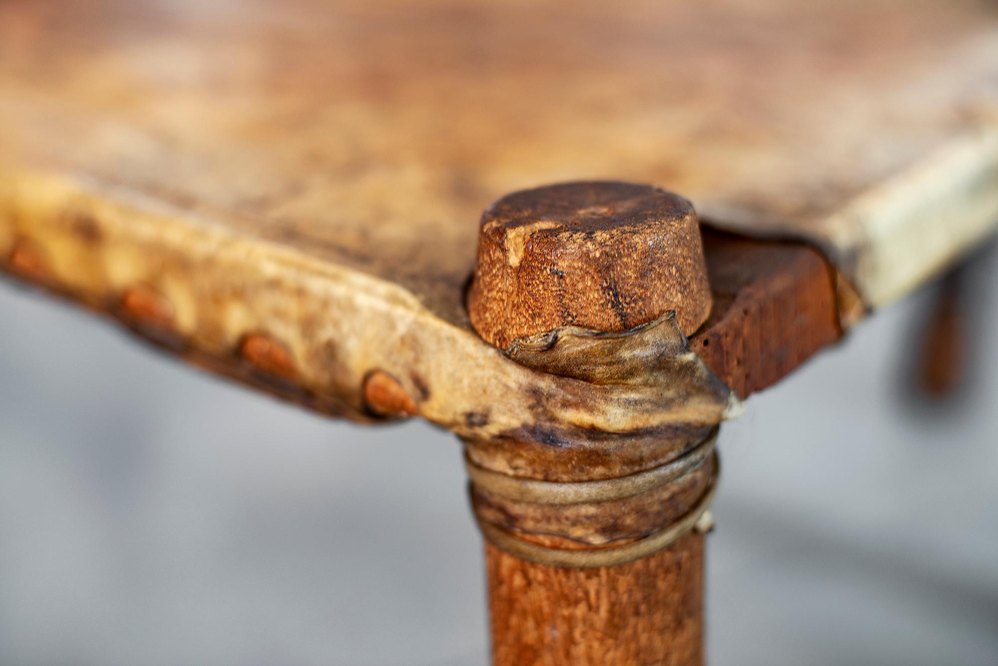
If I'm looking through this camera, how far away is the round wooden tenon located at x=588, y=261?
26.5 cm
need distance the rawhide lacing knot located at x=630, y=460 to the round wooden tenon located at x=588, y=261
3.7 cm
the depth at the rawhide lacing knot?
27.3 cm
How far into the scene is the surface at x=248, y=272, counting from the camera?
33.8 cm
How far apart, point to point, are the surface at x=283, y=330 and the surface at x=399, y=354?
4.6 cm
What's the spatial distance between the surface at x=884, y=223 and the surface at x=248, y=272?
14.8 cm
